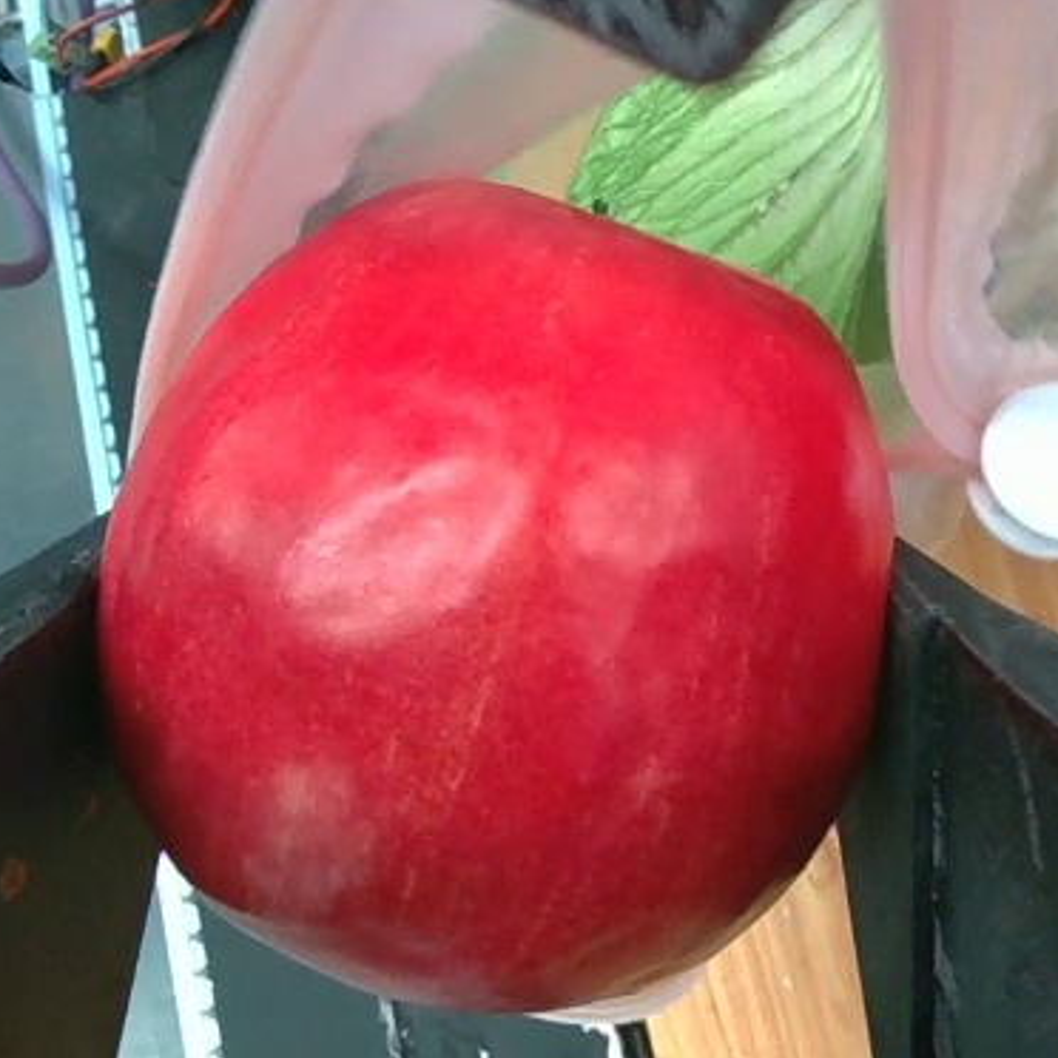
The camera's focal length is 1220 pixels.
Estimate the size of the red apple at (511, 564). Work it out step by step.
Actual size ~ 6.5 cm
Edge pixels: (358, 986), (632, 232)
Apparent size = sqrt((632 - 358)**2 + (986 - 232)**2) = 802 px
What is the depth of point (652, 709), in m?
0.090
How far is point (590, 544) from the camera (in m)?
0.090
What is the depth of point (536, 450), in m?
0.092
